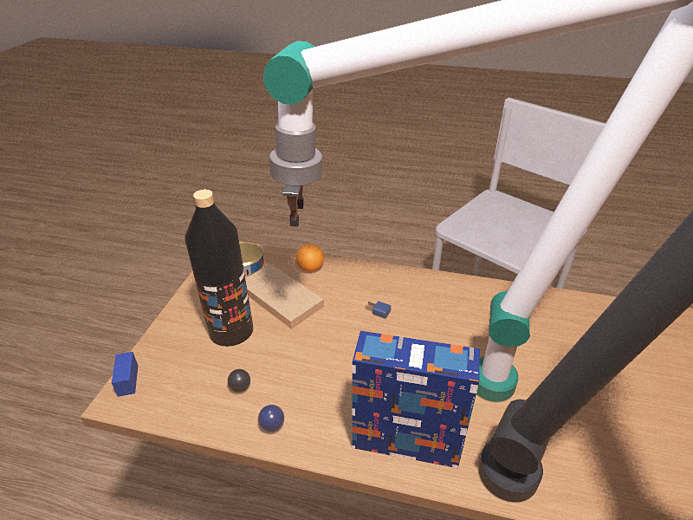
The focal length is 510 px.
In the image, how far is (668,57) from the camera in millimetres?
513

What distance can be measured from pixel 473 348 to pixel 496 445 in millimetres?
135

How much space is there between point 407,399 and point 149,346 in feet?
1.771

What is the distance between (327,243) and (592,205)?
2.030 metres

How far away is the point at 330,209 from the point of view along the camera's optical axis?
287.9 cm

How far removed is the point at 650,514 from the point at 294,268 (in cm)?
78.4

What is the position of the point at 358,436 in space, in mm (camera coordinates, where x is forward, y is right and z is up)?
(778, 18, -271)

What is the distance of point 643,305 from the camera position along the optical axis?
1.565 feet

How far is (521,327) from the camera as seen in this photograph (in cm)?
75.9

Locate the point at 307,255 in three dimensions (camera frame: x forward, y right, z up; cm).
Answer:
(111.0, -8.6, 1.0)

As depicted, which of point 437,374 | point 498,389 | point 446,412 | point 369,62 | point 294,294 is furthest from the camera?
point 294,294

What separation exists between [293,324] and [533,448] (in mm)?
505

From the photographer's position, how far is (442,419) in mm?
709

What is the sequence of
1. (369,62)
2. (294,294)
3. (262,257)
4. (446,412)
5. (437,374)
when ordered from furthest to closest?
(262,257), (294,294), (446,412), (437,374), (369,62)

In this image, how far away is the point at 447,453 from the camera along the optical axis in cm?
75.6

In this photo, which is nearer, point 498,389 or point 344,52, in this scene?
point 344,52

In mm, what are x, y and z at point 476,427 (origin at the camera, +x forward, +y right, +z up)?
(830, 214, -275)

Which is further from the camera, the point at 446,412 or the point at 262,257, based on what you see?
the point at 262,257

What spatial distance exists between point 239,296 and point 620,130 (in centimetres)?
64.7

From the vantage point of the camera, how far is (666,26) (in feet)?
1.675

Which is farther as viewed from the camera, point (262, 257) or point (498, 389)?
point (262, 257)

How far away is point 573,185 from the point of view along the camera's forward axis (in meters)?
0.633

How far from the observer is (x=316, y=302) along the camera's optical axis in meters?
1.035
